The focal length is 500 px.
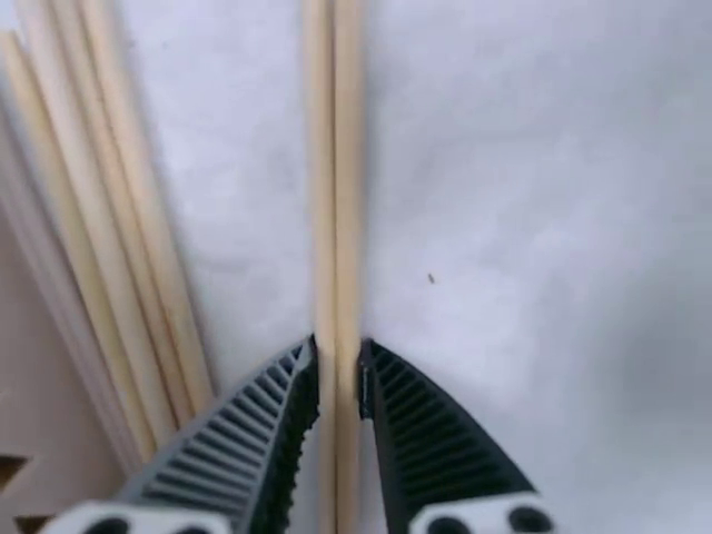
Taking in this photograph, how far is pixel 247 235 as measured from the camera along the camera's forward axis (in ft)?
0.483

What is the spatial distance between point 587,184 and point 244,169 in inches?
3.37

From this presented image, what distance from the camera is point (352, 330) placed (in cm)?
14.8

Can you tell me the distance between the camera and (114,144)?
13.5 cm

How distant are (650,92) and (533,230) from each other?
0.107 feet

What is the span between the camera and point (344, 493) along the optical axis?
172mm

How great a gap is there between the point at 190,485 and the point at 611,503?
0.353 ft

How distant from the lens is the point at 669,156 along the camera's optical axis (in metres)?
0.098

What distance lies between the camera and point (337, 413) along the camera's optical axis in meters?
0.162

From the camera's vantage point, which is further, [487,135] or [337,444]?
[337,444]

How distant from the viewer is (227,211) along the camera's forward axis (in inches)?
5.69

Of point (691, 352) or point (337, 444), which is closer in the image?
point (691, 352)

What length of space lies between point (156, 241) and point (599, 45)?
0.117 meters

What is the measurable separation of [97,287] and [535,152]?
0.122 meters

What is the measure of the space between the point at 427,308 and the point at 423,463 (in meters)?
0.035

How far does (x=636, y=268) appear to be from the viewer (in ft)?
0.353

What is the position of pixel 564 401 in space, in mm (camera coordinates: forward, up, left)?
(122, -34, -53)

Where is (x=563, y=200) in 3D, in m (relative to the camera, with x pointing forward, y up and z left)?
(0.103, 0.012, -0.044)

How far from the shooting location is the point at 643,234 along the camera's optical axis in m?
0.105

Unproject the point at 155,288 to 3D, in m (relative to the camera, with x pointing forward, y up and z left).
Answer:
(0.150, -0.008, 0.057)
